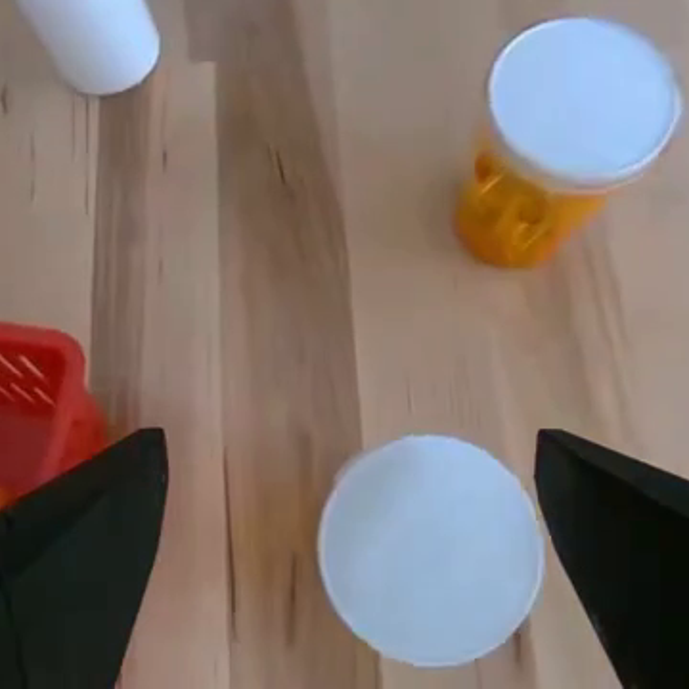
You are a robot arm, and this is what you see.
Q: If a depth image from this camera shows near things brighter, would the whitish bottle located at (90, 39) appear darker than the white-capped bottle located at (429, 550)?
A: yes
Q: If you set aside whichever of the whitish bottle located at (90, 39) and the white-capped bottle located at (429, 550) is farther from the camera, is the white-capped bottle located at (429, 550) what remains?
A: yes
Q: Pick the item nearer the photo's right edge: the white-capped bottle located at (429, 550) or the orange bottle located at (569, 134)?
A: the orange bottle
Q: If the photo is rotated 180 degrees, on which side of the white-capped bottle located at (429, 550) does the orange bottle located at (569, 134) appear, right or left?
A: left
